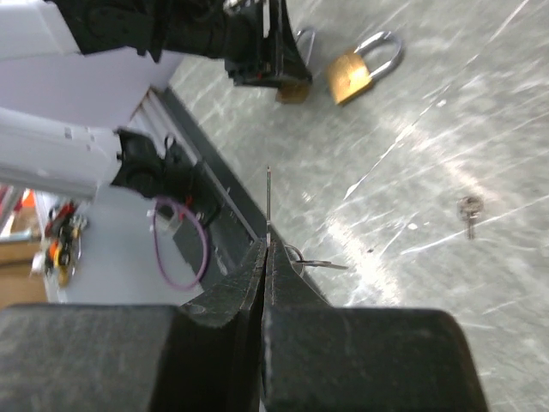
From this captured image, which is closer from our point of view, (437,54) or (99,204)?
(437,54)

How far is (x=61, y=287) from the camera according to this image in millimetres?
817

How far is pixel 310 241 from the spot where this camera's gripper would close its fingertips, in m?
0.298

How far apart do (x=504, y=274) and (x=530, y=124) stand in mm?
147

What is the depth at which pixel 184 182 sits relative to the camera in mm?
577

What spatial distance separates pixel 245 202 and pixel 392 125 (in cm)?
24.2

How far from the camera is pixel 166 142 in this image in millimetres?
669

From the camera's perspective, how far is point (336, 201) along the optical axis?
430 mm

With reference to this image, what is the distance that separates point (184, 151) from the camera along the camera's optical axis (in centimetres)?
63.8

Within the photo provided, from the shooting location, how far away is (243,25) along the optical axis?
393 millimetres

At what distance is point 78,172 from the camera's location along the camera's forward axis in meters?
0.452

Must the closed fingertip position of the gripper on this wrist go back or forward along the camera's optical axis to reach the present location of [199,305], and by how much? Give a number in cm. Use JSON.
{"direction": "back", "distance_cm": 7.3}

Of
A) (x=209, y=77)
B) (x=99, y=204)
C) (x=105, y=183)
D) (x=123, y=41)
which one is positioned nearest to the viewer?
(x=123, y=41)

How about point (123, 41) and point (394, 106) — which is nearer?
point (123, 41)

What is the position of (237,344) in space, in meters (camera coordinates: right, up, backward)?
(-0.007, -0.023, -0.054)

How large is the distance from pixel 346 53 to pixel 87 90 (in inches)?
21.39

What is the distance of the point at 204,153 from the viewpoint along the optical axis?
0.608 m

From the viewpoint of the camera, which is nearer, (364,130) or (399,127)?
(399,127)

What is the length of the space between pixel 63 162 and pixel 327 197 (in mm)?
347

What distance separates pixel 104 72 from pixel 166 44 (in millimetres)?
423

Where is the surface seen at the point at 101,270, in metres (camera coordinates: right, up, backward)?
(-0.390, -0.145, -0.731)

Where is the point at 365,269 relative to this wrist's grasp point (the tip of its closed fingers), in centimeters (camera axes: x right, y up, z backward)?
(10.4, -5.7, -24.2)

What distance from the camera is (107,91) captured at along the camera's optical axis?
71.4cm

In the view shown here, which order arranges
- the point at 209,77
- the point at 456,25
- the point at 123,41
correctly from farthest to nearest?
the point at 209,77, the point at 456,25, the point at 123,41

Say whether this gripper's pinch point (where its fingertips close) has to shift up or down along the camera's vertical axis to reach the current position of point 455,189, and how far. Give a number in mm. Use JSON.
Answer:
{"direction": "up", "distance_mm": 34}

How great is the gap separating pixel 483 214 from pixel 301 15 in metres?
0.406

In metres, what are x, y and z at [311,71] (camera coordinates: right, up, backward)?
(0.046, 0.196, -0.497)
